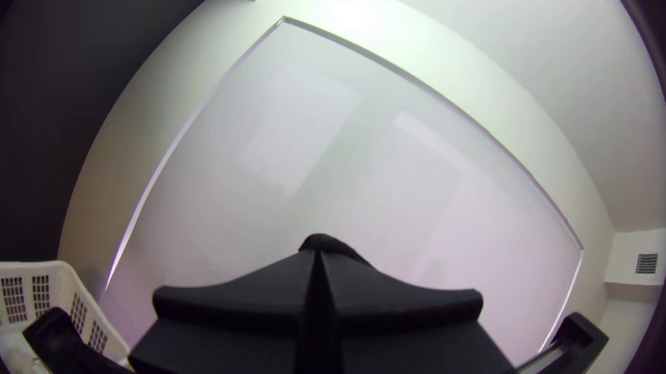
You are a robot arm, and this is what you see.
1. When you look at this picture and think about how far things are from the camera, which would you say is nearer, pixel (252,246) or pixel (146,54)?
Pixel (252,246).
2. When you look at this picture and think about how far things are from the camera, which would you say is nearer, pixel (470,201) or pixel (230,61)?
Pixel (470,201).
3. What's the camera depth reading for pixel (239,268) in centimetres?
Roughly 69.0 centimetres.
